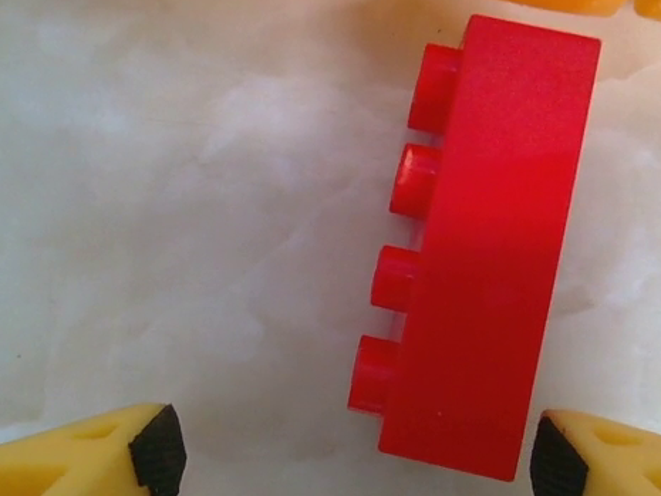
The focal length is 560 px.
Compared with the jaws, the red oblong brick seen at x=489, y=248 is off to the right.
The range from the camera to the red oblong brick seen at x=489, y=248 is 83 mm.
